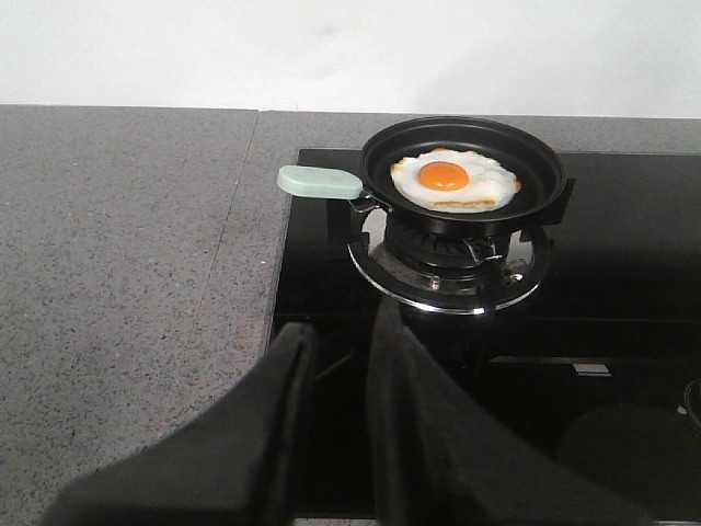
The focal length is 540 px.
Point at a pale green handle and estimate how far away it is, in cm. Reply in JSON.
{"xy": [302, 181], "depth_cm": 36.2}
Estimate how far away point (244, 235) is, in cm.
50.2
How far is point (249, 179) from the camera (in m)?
0.57
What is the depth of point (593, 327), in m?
0.42
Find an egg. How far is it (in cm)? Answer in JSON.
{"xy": [444, 180], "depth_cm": 43.7}
